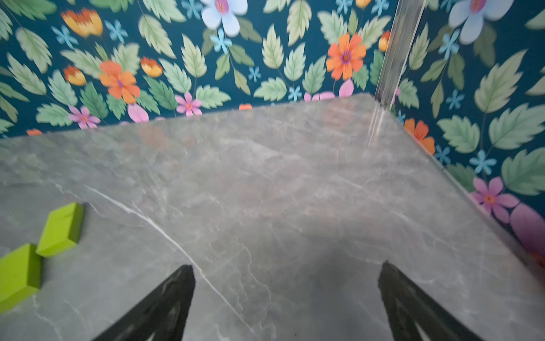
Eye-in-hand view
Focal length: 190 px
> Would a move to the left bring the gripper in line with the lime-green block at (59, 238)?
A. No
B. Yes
B
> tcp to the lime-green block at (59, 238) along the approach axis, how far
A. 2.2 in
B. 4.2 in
B
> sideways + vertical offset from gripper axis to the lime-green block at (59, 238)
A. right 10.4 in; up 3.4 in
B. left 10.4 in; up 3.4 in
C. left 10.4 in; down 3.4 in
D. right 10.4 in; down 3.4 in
C
